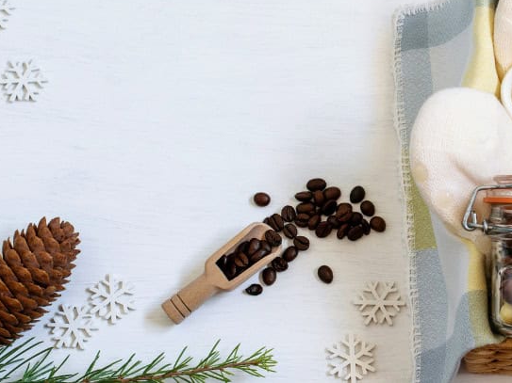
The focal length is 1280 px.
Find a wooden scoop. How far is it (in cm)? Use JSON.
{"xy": [217, 276], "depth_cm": 85.5}
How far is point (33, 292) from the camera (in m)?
0.84
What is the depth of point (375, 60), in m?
0.93
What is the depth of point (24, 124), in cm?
92.6
